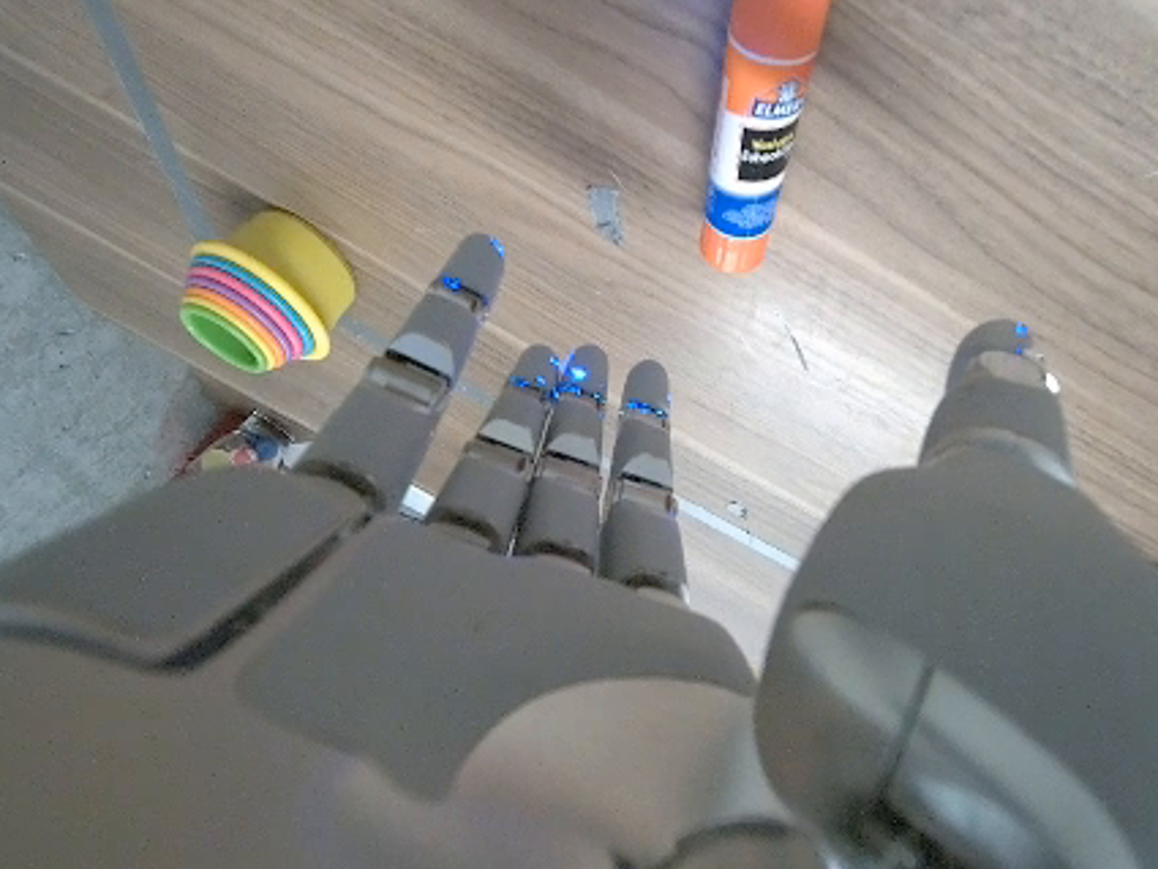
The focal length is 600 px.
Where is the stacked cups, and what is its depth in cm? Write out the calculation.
Location: (265, 292)
Endpoints: (229, 361), (301, 218)
Size in the image = sqrt((301 - 229)^2 + (361 - 218)^2) = 160 px
Actual size: about 9.2 cm
Distance = focal length * actual size / size in the image = 600 * 9.2 / 160 = 34.5 cm
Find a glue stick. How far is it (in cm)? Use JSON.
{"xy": [761, 91], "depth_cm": 17.9}
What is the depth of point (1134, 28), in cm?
15.9
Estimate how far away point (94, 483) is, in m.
0.763
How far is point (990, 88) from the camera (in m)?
0.181
